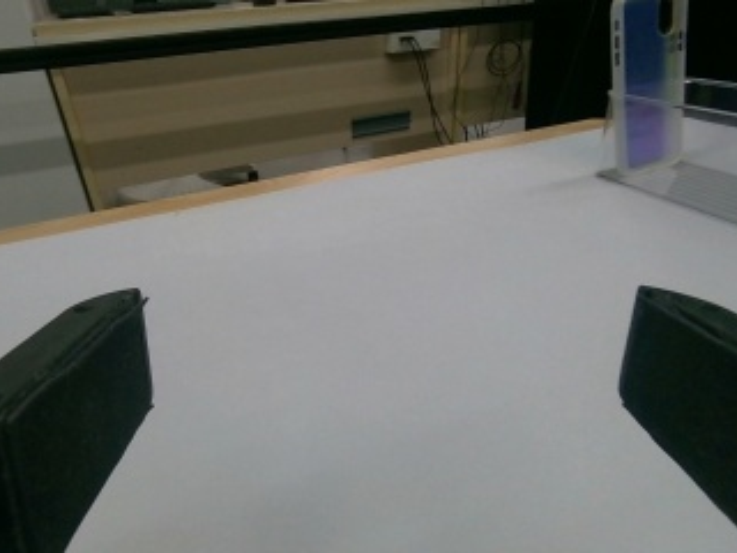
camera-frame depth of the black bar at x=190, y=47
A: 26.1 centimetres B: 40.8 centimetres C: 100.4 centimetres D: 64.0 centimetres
C
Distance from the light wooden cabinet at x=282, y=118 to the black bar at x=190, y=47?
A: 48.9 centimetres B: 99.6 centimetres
A
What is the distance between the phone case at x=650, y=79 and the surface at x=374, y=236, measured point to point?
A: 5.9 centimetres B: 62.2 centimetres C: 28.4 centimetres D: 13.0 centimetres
C
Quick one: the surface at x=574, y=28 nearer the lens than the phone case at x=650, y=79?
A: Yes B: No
B
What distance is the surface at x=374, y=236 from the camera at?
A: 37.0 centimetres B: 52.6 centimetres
A
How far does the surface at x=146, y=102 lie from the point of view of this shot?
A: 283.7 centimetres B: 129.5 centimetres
B
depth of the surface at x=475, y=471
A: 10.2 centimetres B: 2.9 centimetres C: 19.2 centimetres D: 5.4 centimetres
C
